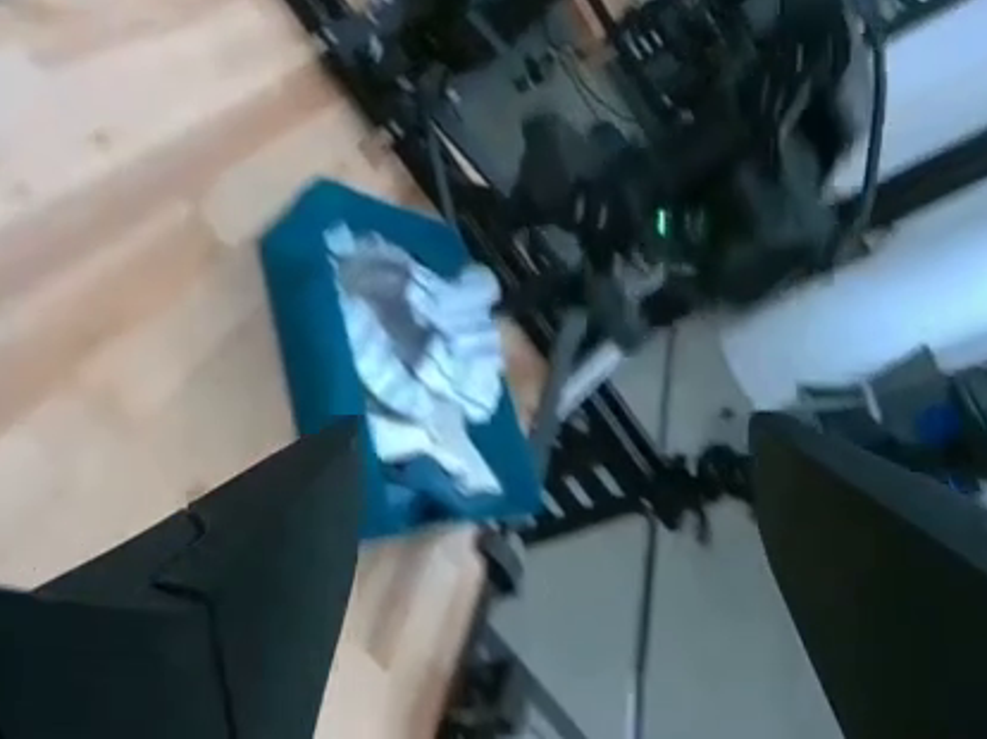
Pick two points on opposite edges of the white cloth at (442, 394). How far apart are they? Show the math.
Physical size: about 18.3 cm
Edges: (409, 255), (465, 489)
Size in the image = sqrt((465 - 409)^2 + (489 - 255)^2) = 241 px
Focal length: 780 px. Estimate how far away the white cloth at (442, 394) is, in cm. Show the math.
Distance from the camera = focal length * physical size / size in the image = 780 * 18.3 / 241 = 59.2 cm
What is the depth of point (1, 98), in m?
0.440
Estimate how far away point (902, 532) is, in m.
0.073
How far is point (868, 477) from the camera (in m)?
0.083
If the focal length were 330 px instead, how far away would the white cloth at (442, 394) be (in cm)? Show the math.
Distance from the camera = focal length * physical size / size in the image = 330 * 18.3 / 241 = 25.1 cm
